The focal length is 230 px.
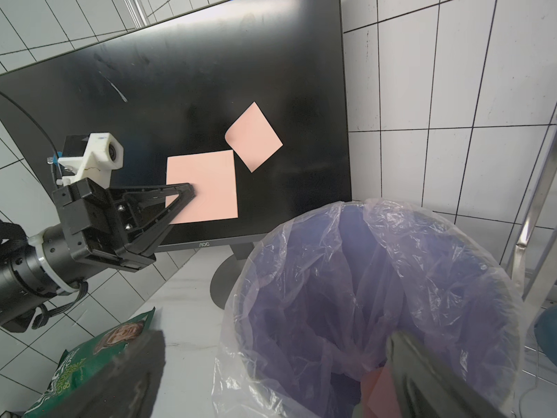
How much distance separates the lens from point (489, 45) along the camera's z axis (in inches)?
12.11

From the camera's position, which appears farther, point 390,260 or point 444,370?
point 390,260

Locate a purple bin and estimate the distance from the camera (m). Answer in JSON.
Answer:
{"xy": [423, 217], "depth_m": 0.272}

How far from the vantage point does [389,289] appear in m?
0.34

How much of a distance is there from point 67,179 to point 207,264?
0.57 metres

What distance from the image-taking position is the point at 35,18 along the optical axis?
0.50 meters

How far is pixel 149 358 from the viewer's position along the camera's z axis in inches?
3.41

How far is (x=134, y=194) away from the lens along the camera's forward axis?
245mm

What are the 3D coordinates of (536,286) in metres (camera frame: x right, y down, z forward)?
(0.243, 0.068, 0.220)

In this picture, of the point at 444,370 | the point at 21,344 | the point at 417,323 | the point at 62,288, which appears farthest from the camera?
the point at 21,344

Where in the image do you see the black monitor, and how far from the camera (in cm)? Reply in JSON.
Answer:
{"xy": [176, 91], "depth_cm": 37.3}

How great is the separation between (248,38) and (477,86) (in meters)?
0.33

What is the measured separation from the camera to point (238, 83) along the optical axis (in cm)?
35.6

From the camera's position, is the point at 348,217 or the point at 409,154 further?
the point at 409,154

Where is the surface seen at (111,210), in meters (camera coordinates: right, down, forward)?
(-0.162, 0.002, 0.227)

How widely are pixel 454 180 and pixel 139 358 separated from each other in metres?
0.51

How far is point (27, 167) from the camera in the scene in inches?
20.29

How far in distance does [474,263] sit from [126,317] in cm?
86.2

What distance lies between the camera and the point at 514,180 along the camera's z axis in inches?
14.64
